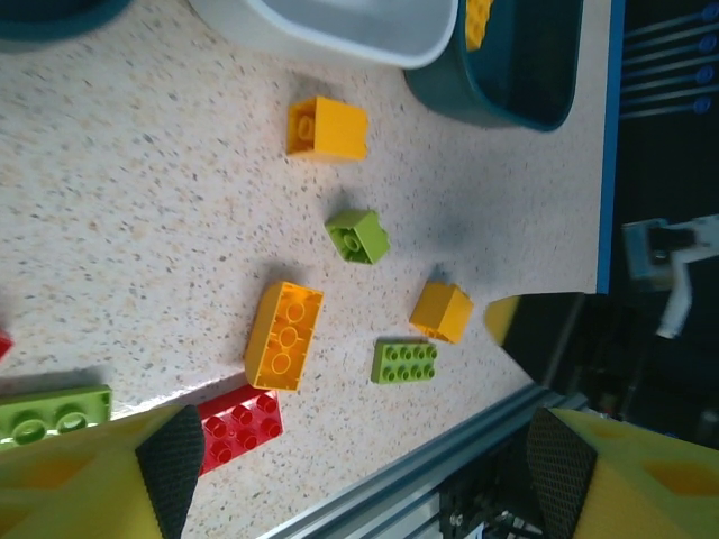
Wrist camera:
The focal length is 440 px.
> If I put my fingers on the right side of the orange lego at pixel (x=278, y=347), from the camera's view, are they between the orange lego at pixel (x=278, y=347) and the green brick at pixel (x=400, y=362)?
yes
> Would a gripper moving from the orange lego at pixel (x=278, y=347) to the green brick at pixel (x=400, y=362) need to go leftward in the frame?
no
